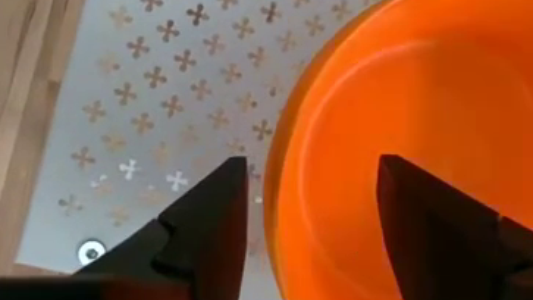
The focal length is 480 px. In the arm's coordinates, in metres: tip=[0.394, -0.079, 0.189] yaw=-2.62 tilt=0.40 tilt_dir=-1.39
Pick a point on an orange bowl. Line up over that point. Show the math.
Orange bowl: at (497, 77)
Going straight down, the gripper lands at: (291, 158)
Offset right in the image: about 0.064 m
Offset up in the image: about 0.025 m
Image right, in the arm's axes = (cos(yaw), sin(yaw)) = (cos(-2.62), sin(-2.62)) = (-0.867, -0.498)
Image up, in the arm's axes = (-sin(yaw), cos(yaw)) = (0.498, -0.867)
Move = offset right * image right + offset up * image up = 0.064 * (-0.867, -0.498) + 0.025 * (0.498, -0.867) = (-0.043, -0.054) m
Goal = tip + move = (0.394, -0.079) + (-0.043, -0.054) = (0.351, -0.133) m
Length of the move = sqrt((-0.043)^2 + (-0.054)^2) = 0.069 m
Lined up already (within 0.02 m)? 0.069 >= 0.02, so no
